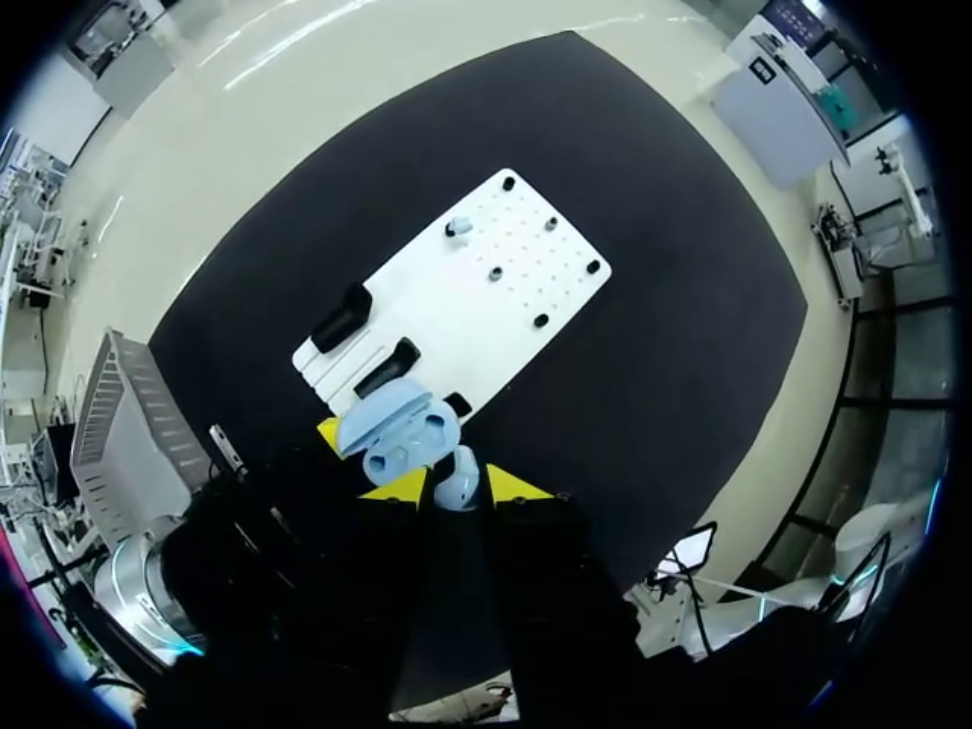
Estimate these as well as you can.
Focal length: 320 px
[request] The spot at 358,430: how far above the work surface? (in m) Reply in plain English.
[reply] Its height is 0.159 meters.
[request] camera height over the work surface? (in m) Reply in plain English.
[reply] The camera is at 0.289 meters.
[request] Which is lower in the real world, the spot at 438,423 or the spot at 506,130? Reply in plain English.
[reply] The spot at 506,130 is lower.
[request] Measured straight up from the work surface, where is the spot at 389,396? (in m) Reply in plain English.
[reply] Its height is 0.157 meters.
